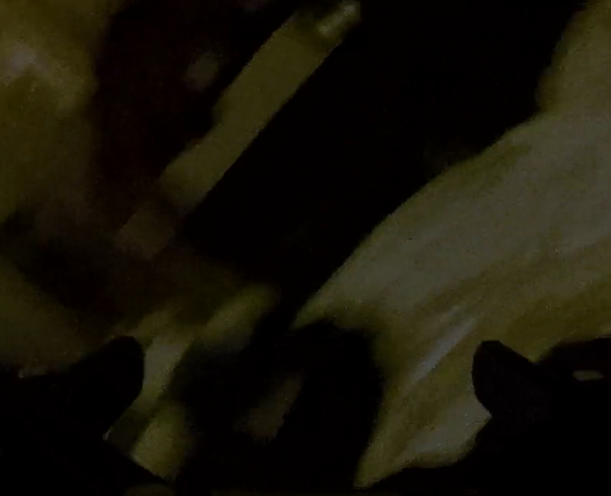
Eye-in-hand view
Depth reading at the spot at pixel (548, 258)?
9.0 in
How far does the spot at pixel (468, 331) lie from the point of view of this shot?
9.8 in
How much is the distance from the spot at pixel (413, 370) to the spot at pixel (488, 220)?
3.6 in
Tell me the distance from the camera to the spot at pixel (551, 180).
9.8 in
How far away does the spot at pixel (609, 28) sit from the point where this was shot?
9.6 in
